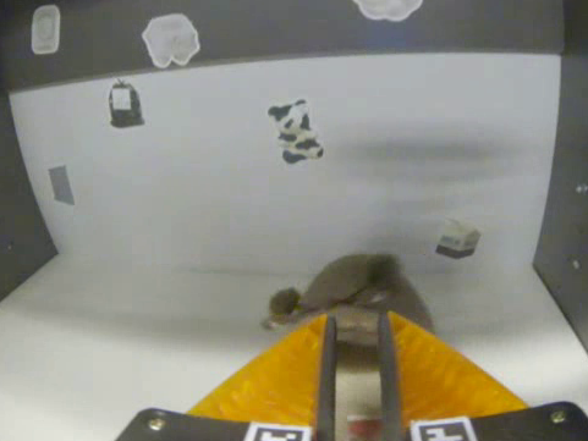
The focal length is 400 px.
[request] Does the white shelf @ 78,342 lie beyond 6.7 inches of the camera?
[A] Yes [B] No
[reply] A
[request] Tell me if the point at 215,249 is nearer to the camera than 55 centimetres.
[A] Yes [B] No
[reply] A
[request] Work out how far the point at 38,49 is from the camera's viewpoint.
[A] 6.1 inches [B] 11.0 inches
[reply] B
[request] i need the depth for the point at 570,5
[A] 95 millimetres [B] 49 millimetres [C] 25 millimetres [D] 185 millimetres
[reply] D
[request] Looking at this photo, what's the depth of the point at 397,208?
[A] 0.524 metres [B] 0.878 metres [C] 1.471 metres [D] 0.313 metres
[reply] D
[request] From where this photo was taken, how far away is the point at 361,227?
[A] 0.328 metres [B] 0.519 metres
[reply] A
